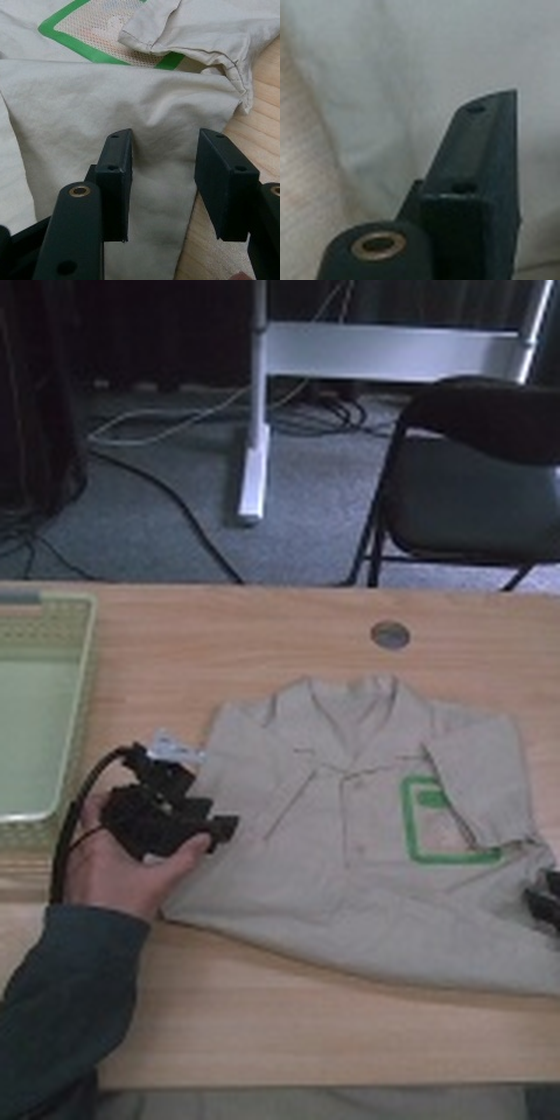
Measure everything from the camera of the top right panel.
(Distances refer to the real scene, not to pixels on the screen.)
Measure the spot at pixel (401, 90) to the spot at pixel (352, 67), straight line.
approx 1.1 cm
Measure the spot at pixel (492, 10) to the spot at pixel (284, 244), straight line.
approx 7.5 cm
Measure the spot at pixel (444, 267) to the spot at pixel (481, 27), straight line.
approx 8.8 cm
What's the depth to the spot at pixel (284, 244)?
The depth is 14.3 cm.
